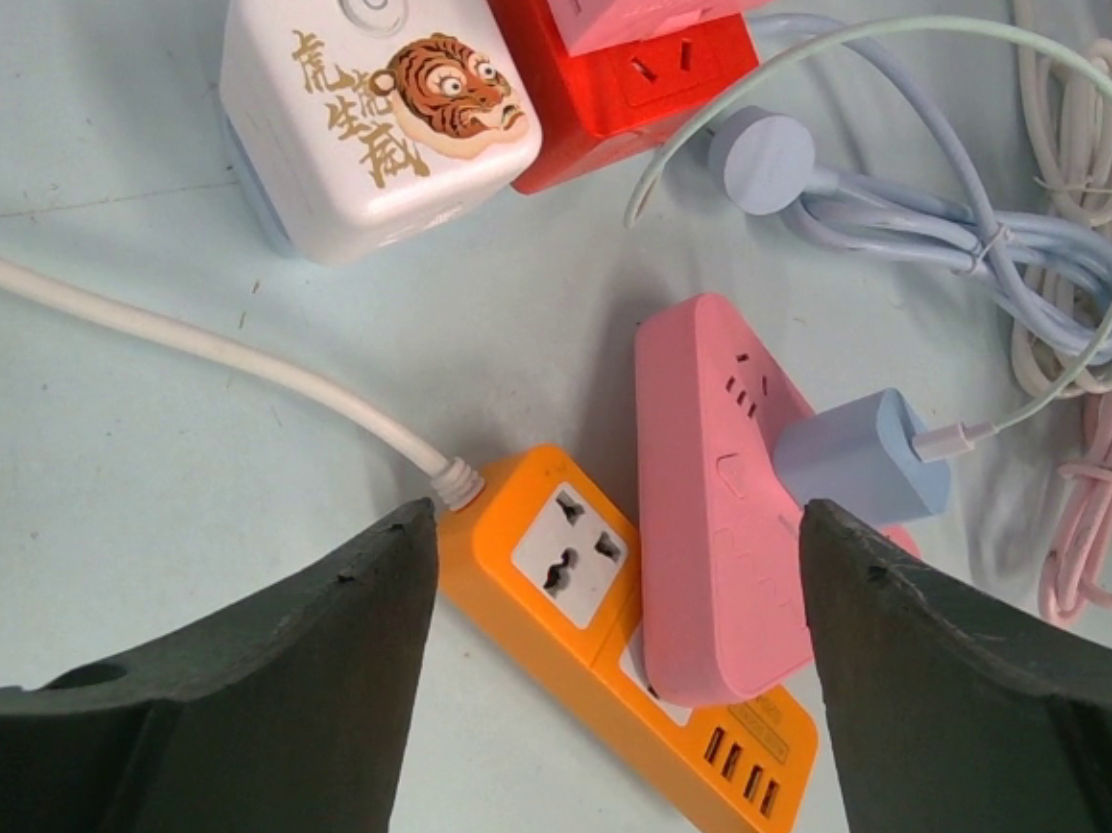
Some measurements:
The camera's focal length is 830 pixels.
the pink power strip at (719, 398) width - 5 cm
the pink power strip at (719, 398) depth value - 27 cm
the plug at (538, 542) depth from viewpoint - 25 cm
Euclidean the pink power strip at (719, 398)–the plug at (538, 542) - 8 cm
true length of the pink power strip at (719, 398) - 13 cm
